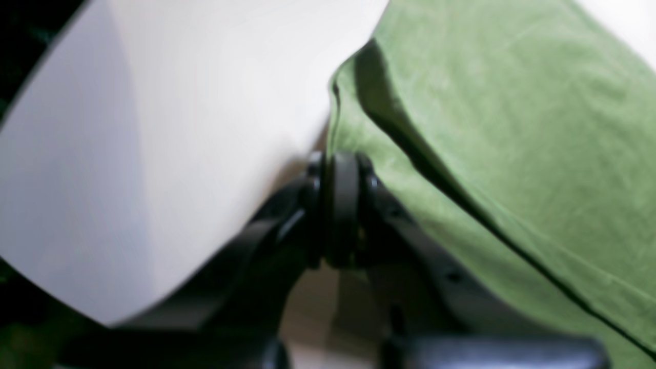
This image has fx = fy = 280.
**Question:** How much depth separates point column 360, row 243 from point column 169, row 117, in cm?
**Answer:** That's about 10.3 cm.

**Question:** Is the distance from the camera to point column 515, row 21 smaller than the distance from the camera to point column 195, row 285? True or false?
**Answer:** false

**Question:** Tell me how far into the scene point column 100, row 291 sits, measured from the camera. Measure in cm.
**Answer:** I'd estimate 18.1 cm.

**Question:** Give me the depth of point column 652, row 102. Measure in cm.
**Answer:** Point column 652, row 102 sits about 24.2 cm away.

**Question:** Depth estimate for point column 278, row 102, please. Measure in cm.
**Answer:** 22.1 cm from the camera.

